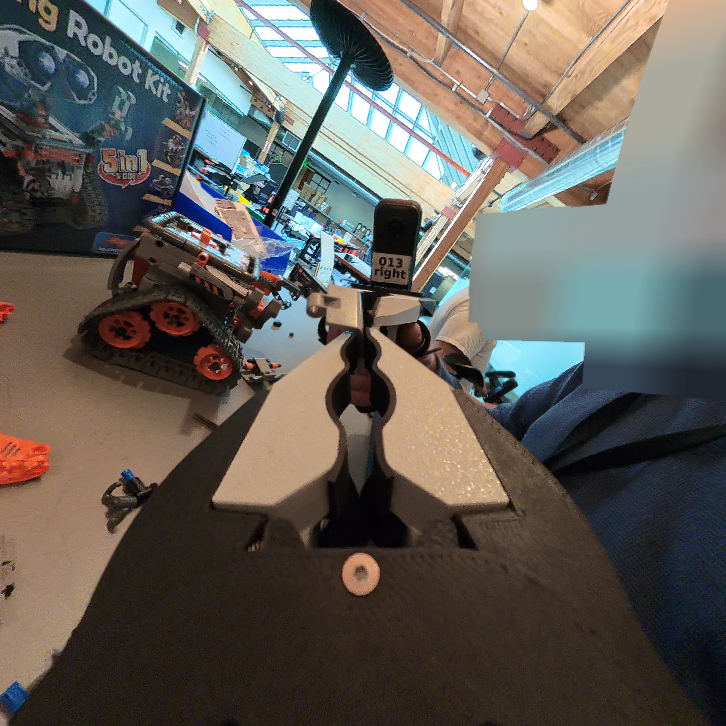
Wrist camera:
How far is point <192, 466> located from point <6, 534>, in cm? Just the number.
15.8

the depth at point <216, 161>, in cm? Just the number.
465.9

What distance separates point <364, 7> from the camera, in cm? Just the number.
322.0

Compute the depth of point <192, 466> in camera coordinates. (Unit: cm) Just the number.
7.1

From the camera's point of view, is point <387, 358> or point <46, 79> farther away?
point <46, 79>

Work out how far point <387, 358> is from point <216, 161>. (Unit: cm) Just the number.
594.1

